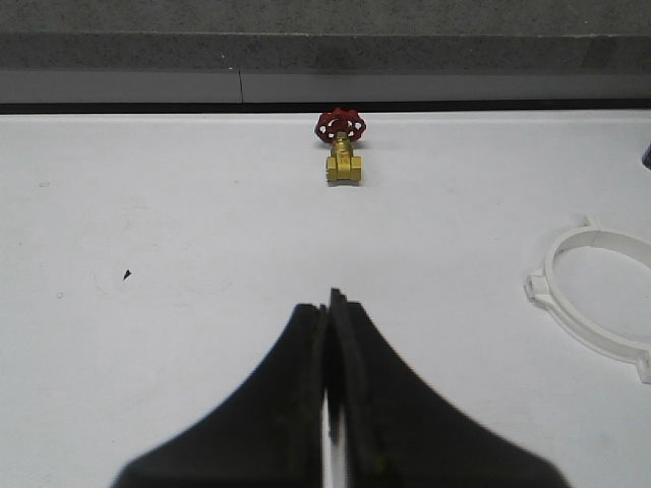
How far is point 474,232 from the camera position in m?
0.45

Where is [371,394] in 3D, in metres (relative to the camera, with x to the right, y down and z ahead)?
(0.007, 0.027, 0.078)

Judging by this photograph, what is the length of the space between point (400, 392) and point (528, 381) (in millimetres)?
318

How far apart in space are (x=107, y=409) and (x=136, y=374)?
0.03 m

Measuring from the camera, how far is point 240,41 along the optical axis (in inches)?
19.97

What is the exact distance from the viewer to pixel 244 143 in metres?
0.54

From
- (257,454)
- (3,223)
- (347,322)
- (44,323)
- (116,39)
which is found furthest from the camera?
(116,39)

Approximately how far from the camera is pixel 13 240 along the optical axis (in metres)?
0.44

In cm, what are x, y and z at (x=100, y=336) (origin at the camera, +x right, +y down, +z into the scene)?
(-17.0, 8.6, 37.7)

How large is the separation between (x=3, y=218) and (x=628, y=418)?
528mm

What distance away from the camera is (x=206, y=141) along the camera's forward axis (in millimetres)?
539

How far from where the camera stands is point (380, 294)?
1.332ft

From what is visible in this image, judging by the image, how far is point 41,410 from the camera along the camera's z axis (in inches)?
13.28

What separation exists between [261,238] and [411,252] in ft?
0.44

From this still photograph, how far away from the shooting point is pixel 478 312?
395 millimetres

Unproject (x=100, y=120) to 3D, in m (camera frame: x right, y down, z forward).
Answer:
(-0.252, -0.113, 0.561)

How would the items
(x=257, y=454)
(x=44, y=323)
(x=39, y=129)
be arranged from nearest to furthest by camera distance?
(x=257, y=454) < (x=44, y=323) < (x=39, y=129)

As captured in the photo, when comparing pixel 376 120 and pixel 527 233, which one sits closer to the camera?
pixel 527 233

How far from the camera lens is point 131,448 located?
12.64 inches

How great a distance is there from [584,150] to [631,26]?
0.14 meters

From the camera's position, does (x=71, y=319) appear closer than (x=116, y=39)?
Yes

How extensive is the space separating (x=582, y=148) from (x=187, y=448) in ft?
1.85
